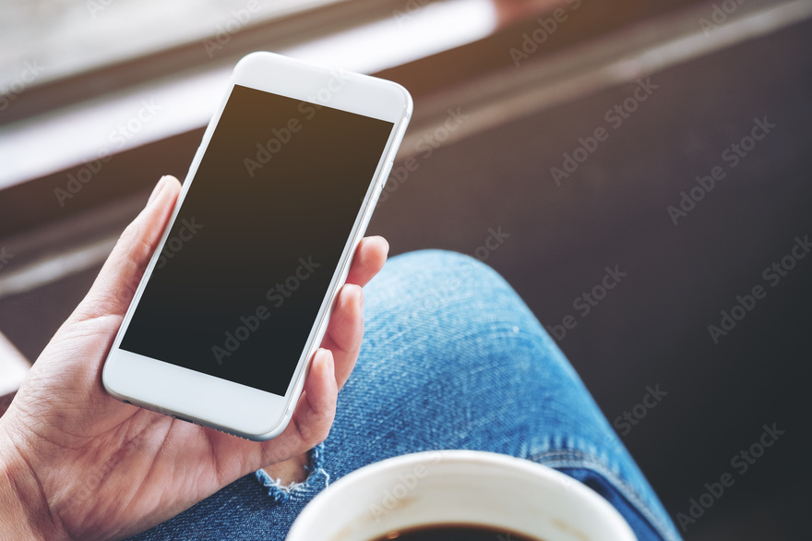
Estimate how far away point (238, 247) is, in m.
0.782
